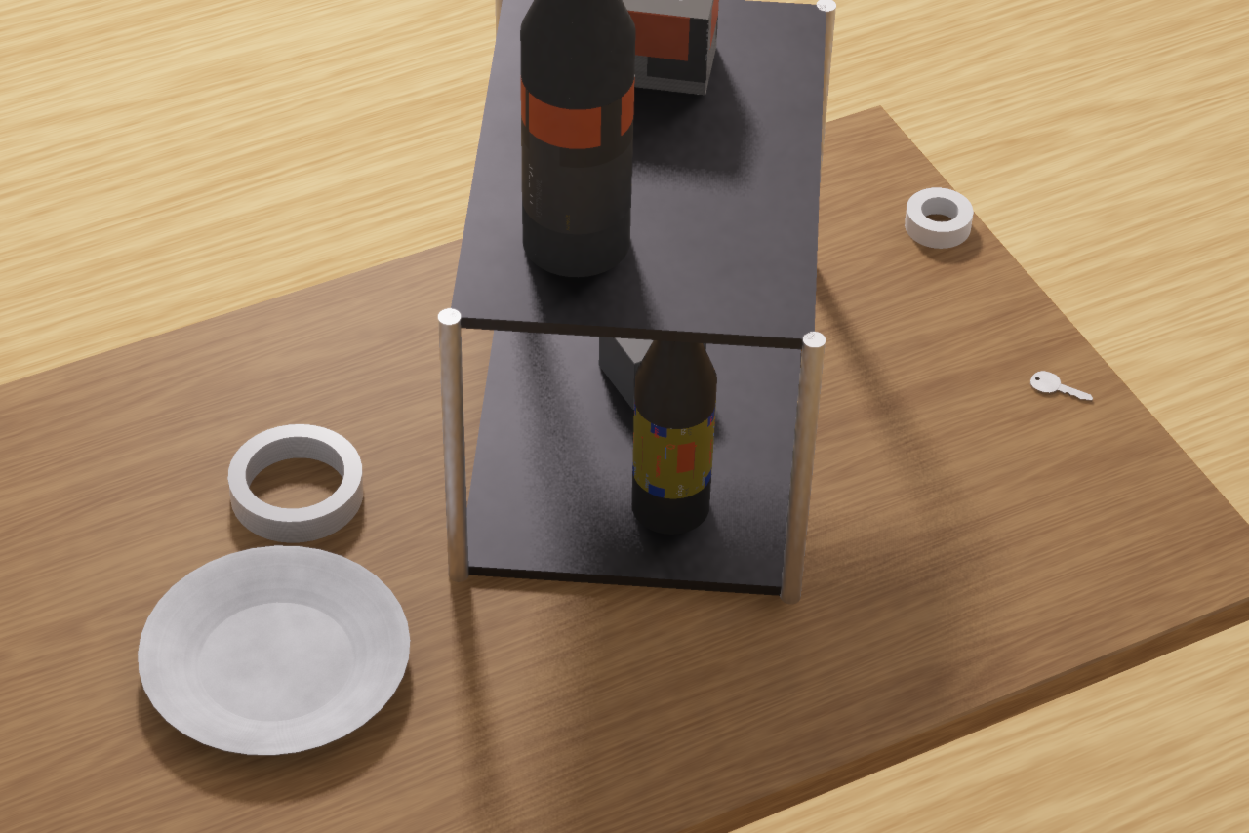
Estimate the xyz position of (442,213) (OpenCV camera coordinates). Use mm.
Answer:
(-223, -249, 3442)

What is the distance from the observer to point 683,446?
206.9 cm

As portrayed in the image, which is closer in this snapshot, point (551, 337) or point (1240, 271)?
point (551, 337)

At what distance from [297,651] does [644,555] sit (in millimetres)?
271

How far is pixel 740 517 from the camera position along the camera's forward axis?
2.151 meters

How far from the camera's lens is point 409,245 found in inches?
133.86

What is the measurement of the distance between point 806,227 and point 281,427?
1.518 ft

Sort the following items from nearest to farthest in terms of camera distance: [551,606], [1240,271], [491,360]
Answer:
[551,606] → [491,360] → [1240,271]

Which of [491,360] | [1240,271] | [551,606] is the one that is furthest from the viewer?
[1240,271]

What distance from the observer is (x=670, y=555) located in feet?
6.963

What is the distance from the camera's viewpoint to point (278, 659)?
2053mm

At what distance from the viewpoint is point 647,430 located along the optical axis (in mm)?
2067

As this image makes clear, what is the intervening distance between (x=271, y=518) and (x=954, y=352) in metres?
0.578

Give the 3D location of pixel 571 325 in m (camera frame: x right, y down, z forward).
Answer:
(-0.036, -0.062, 1.924)

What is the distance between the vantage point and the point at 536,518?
2146mm

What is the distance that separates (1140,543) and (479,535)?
505mm

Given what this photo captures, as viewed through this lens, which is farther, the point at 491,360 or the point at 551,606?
the point at 491,360

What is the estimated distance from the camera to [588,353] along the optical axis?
2273 millimetres

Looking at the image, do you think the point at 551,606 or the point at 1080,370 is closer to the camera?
the point at 551,606

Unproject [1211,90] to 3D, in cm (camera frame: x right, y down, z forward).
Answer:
(75.8, -42.2, 363.5)

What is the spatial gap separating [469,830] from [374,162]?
1677 mm

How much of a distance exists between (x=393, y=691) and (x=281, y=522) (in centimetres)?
18.4

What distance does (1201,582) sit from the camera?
83.72 inches
